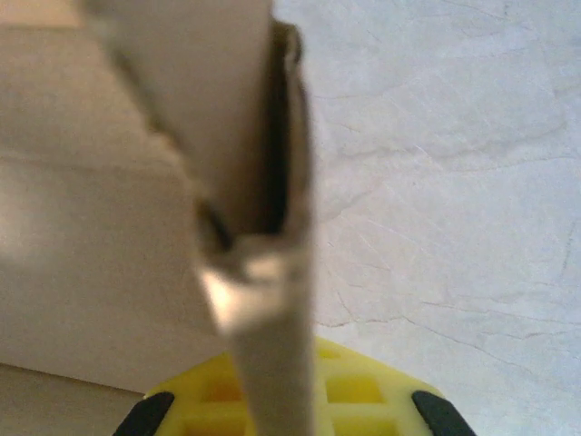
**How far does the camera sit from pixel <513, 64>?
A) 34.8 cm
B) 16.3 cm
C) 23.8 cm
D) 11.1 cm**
C

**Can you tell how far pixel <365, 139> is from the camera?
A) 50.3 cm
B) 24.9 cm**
B

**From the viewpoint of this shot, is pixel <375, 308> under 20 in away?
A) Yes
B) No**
A

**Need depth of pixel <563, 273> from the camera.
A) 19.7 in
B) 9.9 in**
B

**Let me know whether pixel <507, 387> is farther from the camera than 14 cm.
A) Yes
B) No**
A

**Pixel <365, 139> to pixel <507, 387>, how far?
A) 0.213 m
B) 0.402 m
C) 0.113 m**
A

